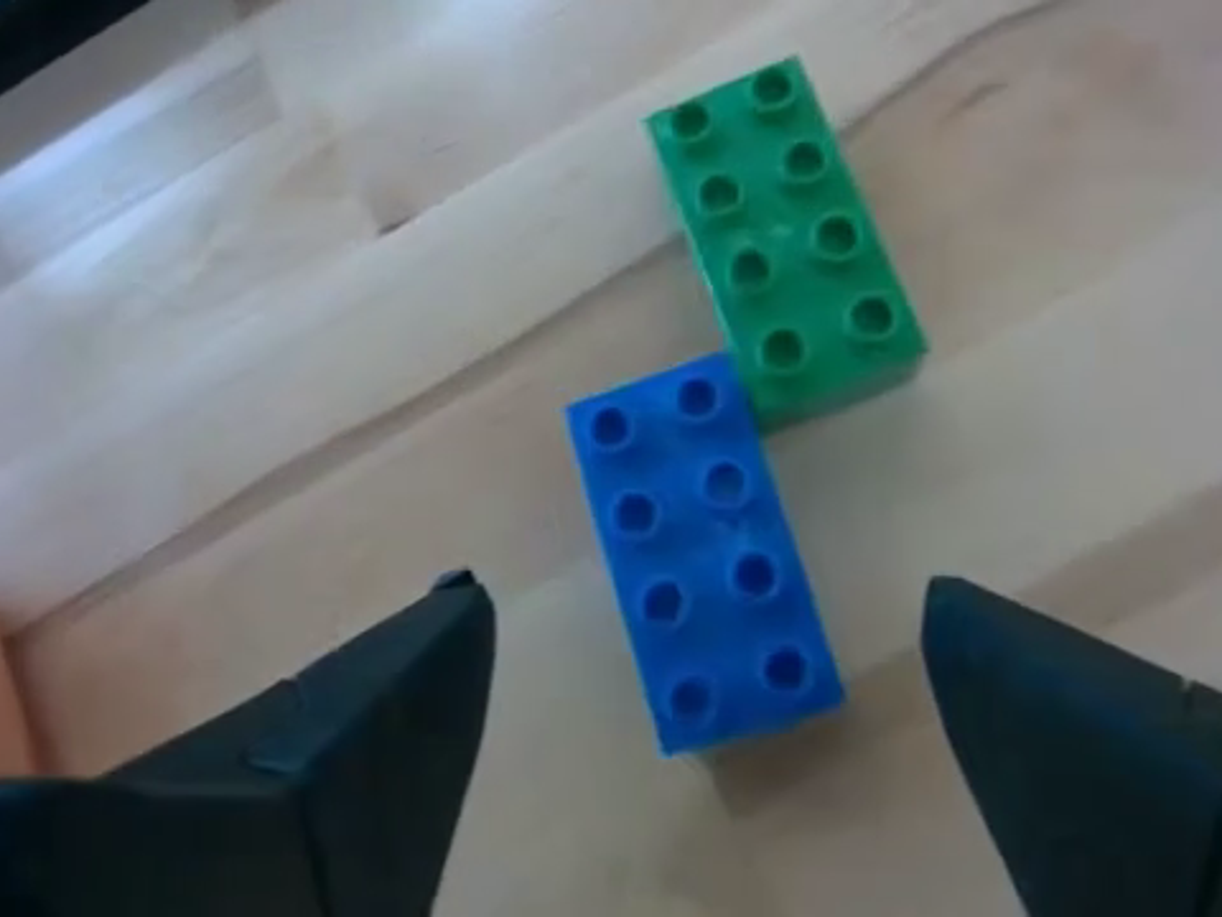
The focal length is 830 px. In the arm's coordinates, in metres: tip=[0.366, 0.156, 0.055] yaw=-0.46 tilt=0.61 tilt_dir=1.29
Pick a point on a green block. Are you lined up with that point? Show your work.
Green block: at (787, 235)
Going straight down, the gripper lands at: (721, 623)
Gap right in the picture ~ 0.013 m
Gap up in the picture ~ 0.068 m
Picture right, in the arm's axes = (cos(yaw), sin(yaw)) = (cos(-0.46), sin(-0.46)) = (0.896, -0.444)
Picture up, in the arm's axes = (-sin(yaw), cos(yaw)) = (0.444, 0.896)
Move = gap right * picture right + gap up * picture up = 0.013 * (0.896, -0.444) + 0.068 * (0.444, 0.896) = (0.042, 0.055) m
New position = tip + move = (0.366, 0.156) + (0.042, 0.055) = (0.408, 0.211) m
Distance to move = sqrt(0.042**2 + 0.055**2) = 0.069 m
Lined up (within 0.02 m)? 0.069 >= 0.02, so no
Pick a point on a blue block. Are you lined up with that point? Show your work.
Blue block: at (703, 561)
Going straight down, the gripper lands at: (721, 623)
Gap right in the picture ~ -0.003 m
Gap up in the picture ~ 0.010 m
Picture right, in the arm's axes = (cos(yaw), sin(yaw)) = (cos(-0.46), sin(-0.46)) = (0.896, -0.444)
Picture up, in the arm's axes = (-sin(yaw), cos(yaw)) = (0.444, 0.896)
Move = gap right * picture right + gap up * picture up = -0.003 * (0.896, -0.444) + 0.010 * (0.444, 0.896) = (0.002, 0.010) m
New position = tip + move = (0.366, 0.156) + (0.002, 0.010) = (0.368, 0.166) m
Distance to move = sqrt(0.002**2 + 0.010**2) = 0.010 m
Lined up (within 0.02 m)? 0.010 < 0.02, so yes
